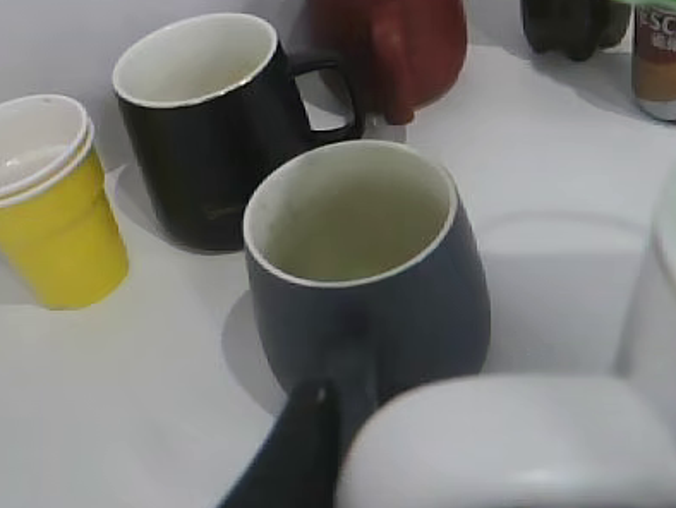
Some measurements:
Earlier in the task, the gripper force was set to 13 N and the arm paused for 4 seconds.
Q1. What's the depth to the red mug located at x=390, y=9? I need it in meters. Return JSON.
A1. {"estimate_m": 0.431}

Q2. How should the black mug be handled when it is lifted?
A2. It should be grasped securely by its handle and kept upright.

Q3. Figure out the depth difference between the spot at x=455, y=108 and the closer yellow paper cup located at x=35, y=196
I need it in meters. Return JSON.
A3. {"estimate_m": 0.120}

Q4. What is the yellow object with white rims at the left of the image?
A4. Stacked disposable cups

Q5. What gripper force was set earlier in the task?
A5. The gripper force was set to 13 N.

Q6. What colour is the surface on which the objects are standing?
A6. White

